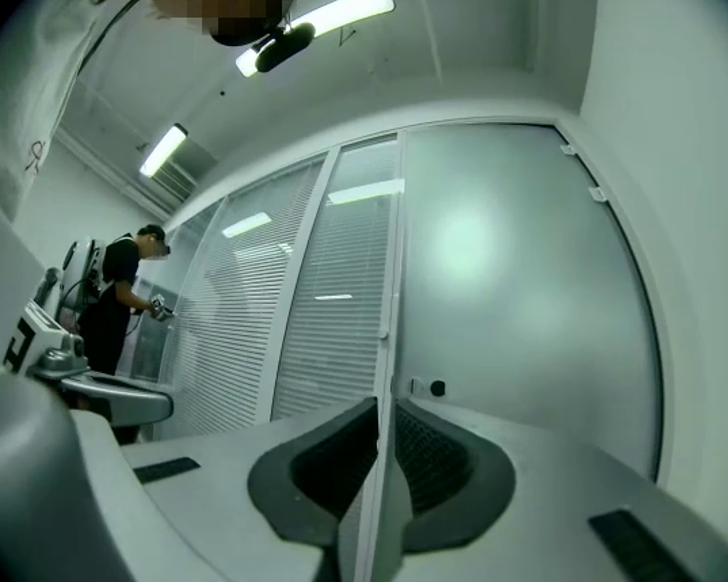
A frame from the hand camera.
Camera-to-spot at 355,253 range?
(a) 336.0 cm (b) 159.2 cm (c) 35.8 cm (d) 75.5 cm
Answer:
(d) 75.5 cm
Need the farther of the spot at 473,281 and the spot at 377,467 from the camera.
(a) the spot at 473,281 (b) the spot at 377,467
Answer:
(a) the spot at 473,281
Now determine: the spot at 350,398 or the spot at 530,362, which is farther from the camera?
(a) the spot at 350,398 (b) the spot at 530,362
Answer:
(a) the spot at 350,398
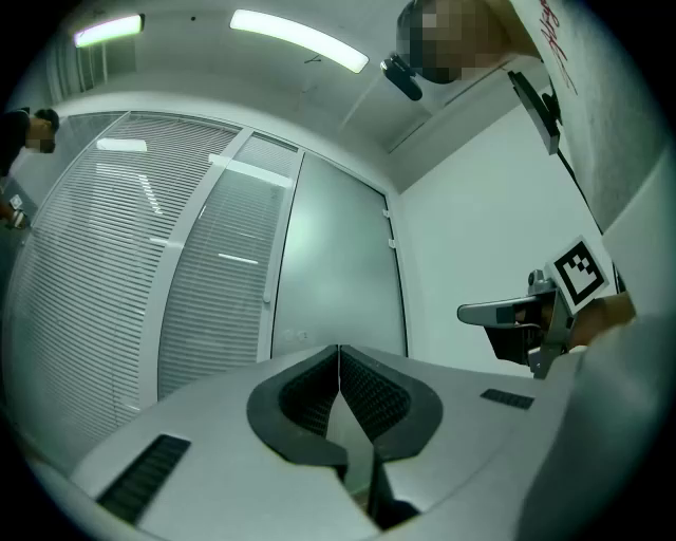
Camera-to-spot at 386,131 range?
(a) 113.1 cm (b) 505.4 cm (c) 186.3 cm (d) 306.8 cm
Answer:
(c) 186.3 cm
Need the farther of the spot at 480,287 and the spot at 231,245 from the camera.
(a) the spot at 480,287 (b) the spot at 231,245
Answer:
(a) the spot at 480,287
Now determine: the spot at 228,301 or the spot at 381,208, which is farther from the camera?
(a) the spot at 228,301 (b) the spot at 381,208
Answer:
(b) the spot at 381,208
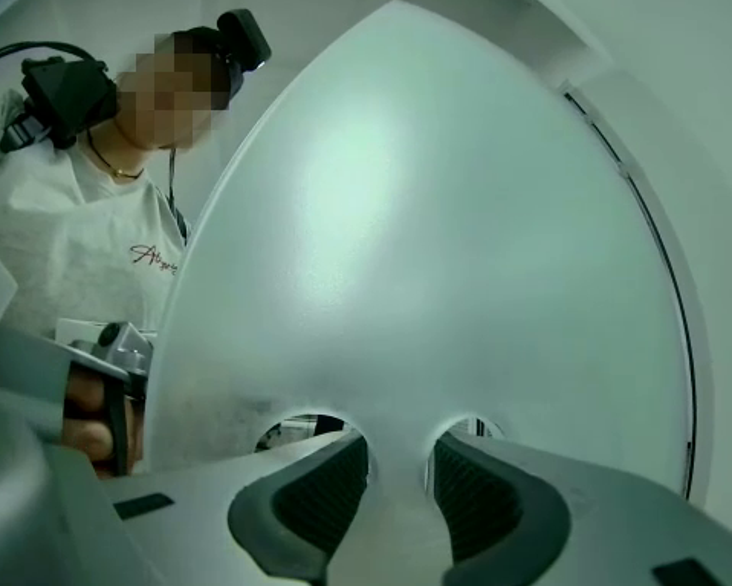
Camera-to-spot at 552,351 range?
(a) 6.3 cm (b) 9.5 cm
Answer:
(b) 9.5 cm
Need the farther of the spot at 312,233 and the spot at 424,349 from the camera.
(a) the spot at 424,349 (b) the spot at 312,233
Answer:
(b) the spot at 312,233
